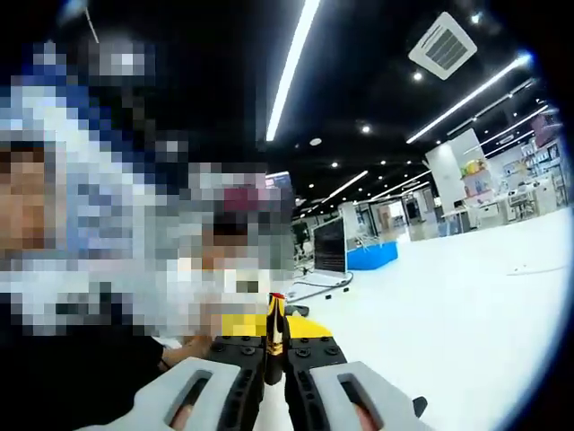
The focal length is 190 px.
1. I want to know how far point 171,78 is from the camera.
~124.0 cm
